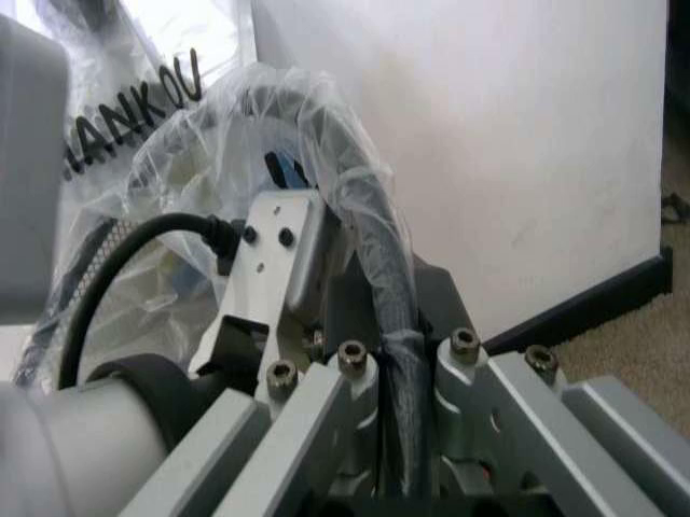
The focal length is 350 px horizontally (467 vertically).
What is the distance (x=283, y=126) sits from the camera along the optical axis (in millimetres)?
129

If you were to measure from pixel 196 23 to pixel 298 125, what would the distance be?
0.679 feet

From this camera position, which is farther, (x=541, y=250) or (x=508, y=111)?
(x=541, y=250)

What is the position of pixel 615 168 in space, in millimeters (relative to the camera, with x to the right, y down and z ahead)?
(331, -85, 414)

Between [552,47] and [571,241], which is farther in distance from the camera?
[571,241]

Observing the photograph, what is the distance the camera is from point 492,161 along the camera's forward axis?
1.312 feet

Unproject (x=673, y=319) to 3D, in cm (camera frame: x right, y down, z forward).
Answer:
(44.0, 5.6, 45.5)

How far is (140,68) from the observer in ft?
1.053

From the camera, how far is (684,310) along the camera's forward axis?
17.94 inches

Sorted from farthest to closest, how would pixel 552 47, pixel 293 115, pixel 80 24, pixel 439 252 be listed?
pixel 439 252
pixel 552 47
pixel 80 24
pixel 293 115

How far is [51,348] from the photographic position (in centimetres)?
18.4

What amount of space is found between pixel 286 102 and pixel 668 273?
58.6 cm

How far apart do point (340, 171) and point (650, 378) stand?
0.511 m

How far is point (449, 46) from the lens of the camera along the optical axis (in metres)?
0.352

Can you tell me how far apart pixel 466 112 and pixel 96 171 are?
1.215 ft

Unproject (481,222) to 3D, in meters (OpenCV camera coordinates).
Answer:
(0.174, -0.037, 0.428)

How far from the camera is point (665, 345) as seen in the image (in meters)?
0.439

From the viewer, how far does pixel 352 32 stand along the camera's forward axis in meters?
0.342

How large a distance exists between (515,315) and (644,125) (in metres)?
0.222

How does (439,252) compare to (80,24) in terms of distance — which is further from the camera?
(439,252)

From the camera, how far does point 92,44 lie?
0.999 ft

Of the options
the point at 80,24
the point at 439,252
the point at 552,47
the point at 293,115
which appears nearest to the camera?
the point at 293,115

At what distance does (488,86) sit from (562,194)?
0.147m
